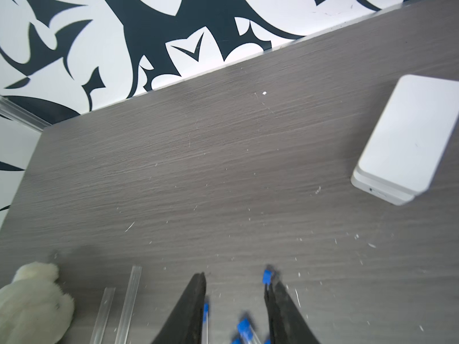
L/R offset to the flat white box at pixel <408, 136> = Right: 19 centimeters.
axial distance tip to the flat white box at pixel <408, 136> = 15 centimeters.
